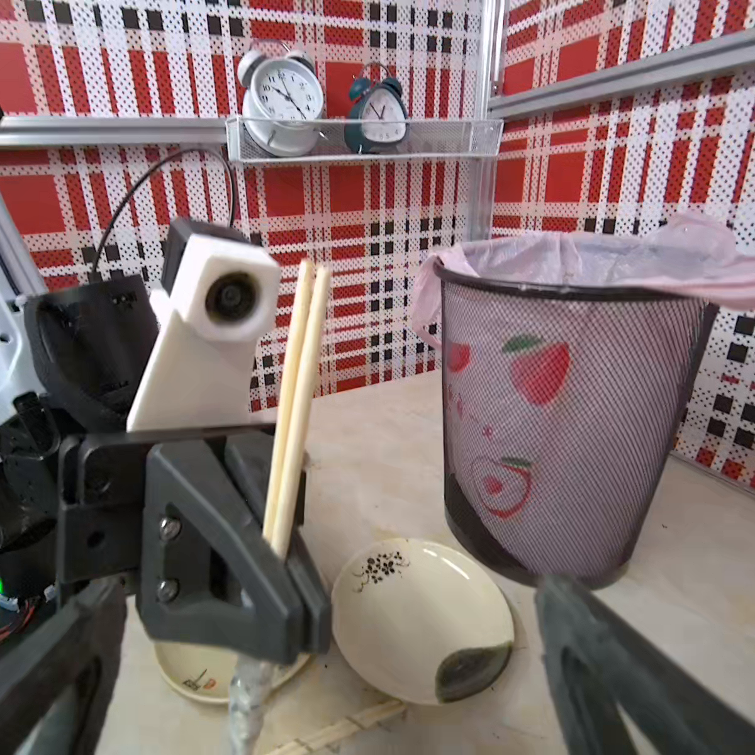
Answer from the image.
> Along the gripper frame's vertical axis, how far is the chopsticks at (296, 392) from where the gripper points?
32 millimeters up
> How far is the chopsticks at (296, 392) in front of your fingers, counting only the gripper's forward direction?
37 millimeters
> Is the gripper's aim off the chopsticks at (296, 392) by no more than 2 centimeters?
Nope
